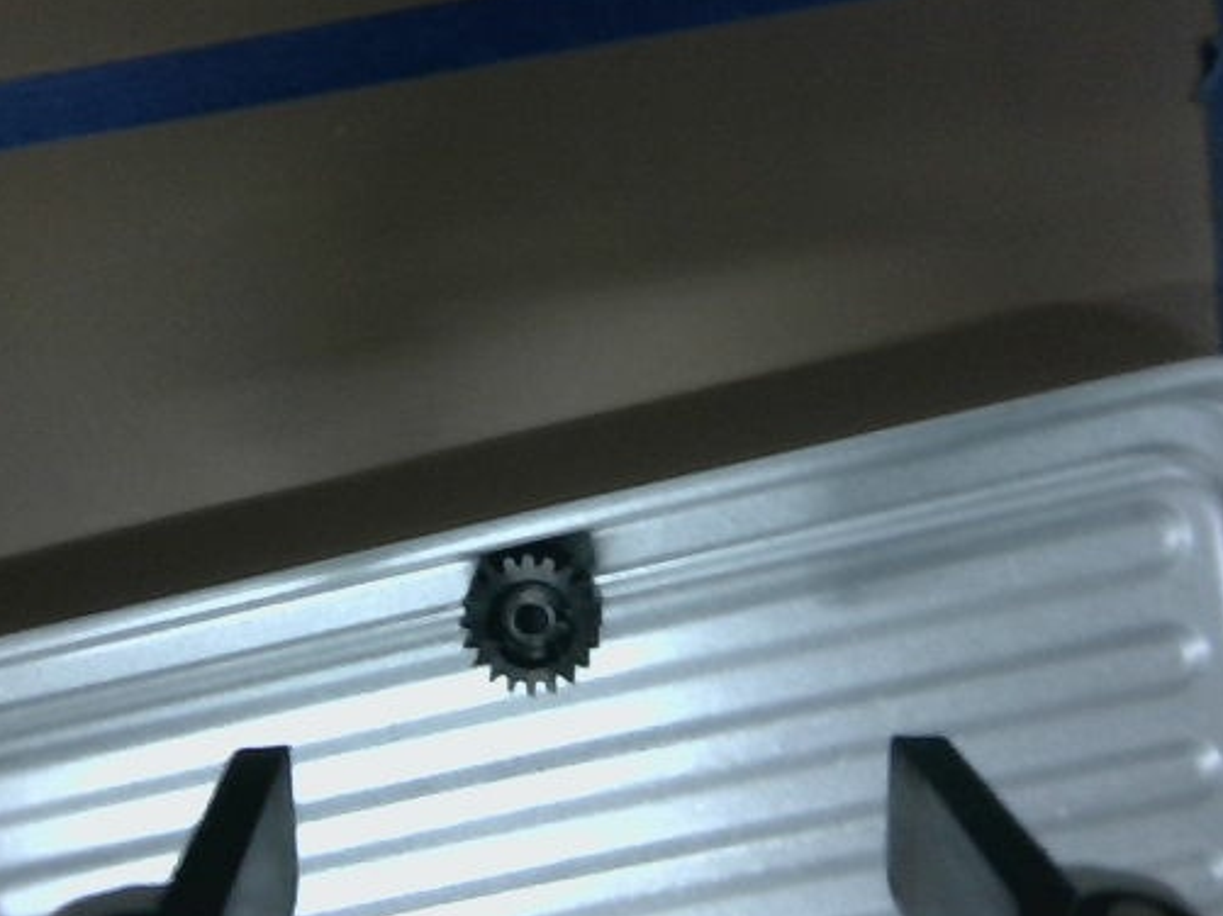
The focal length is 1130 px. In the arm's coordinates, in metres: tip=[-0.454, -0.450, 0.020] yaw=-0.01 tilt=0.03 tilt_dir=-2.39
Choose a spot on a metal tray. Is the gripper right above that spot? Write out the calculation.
Metal tray: pixel (861, 763)
Where the gripper would land: (577, 706)
Offset right in the image ~ 0.046 m
Offset up in the image ~ -0.011 m
Image right, in the arm's axes = (cos(yaw), sin(yaw)) = (cos(-0.01), sin(-0.01)) = (1.000, -0.010)
Image up, in the arm's axes = (-sin(yaw), cos(yaw)) = (0.010, 1.000)
Move = offset right * image right + offset up * image up = 0.046 * (1.000, -0.010) + (-0.011) * (0.010, 1.000) = (0.046, -0.011) m
New position = tip + move = (-0.454, -0.450) + (0.046, -0.011) = (-0.408, -0.461) m
Distance to move = sqrt(0.046**2 + (-0.011)**2) = 0.047 m
Lined up (within 0.02 m)? 0.047 >= 0.02, so no
